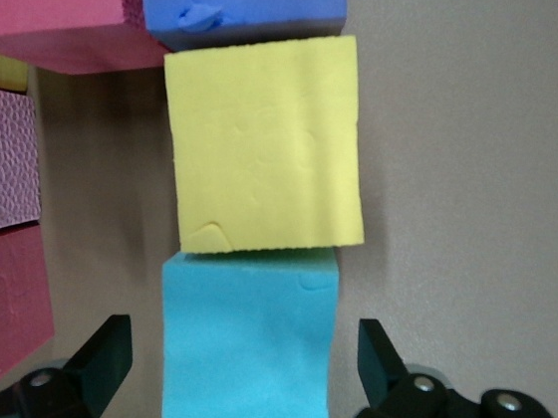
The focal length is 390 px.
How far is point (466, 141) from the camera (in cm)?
16.6
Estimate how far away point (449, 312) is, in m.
0.175
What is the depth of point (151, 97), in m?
0.177
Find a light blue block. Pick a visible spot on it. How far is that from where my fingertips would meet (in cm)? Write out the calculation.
Where the fingertips would meet: at (245, 338), depth ≈ 16.4 cm
Light blue block: at (250, 316), depth ≈ 12.2 cm
Ahead = object depth - fingertip depth = 12.2 - 16.4 = -4.2 cm
Right of the fingertips ≈ 0.4 cm
Down from the fingertips ≈ -2.3 cm
Distance = √(ahead² + right² + down²) = √((-4.2)² + 0.4² + (-2.3)²) = 4.8 cm
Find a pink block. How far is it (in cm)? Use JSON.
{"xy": [0, 313], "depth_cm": 16.1}
